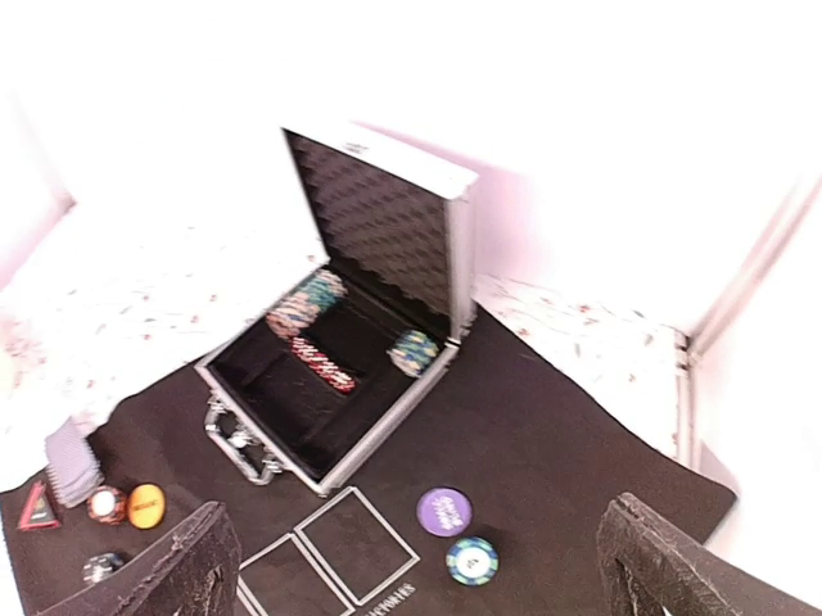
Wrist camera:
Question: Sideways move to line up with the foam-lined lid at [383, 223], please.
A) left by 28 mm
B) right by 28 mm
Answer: A) left by 28 mm

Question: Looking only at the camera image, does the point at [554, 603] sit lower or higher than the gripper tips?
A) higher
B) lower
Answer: B) lower

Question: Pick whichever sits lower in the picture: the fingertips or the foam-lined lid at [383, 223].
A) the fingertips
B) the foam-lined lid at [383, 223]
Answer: A) the fingertips

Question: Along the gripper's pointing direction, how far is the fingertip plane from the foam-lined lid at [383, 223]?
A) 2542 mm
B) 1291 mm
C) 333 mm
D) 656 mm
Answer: C) 333 mm

